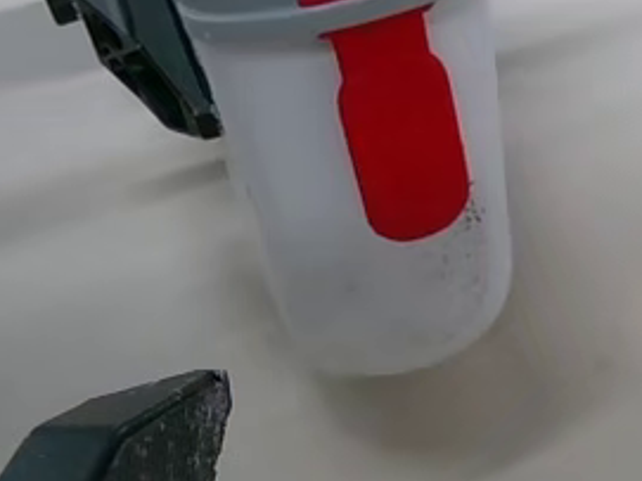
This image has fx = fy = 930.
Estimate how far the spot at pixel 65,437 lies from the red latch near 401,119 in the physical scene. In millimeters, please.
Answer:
67 mm.
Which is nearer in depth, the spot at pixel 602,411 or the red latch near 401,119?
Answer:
The red latch near 401,119.
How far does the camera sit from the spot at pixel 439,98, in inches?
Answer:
5.1 in.
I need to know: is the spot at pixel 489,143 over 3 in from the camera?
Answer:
Yes.
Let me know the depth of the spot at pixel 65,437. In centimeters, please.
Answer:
7.8 cm.
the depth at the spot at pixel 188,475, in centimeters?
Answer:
9.0 cm.
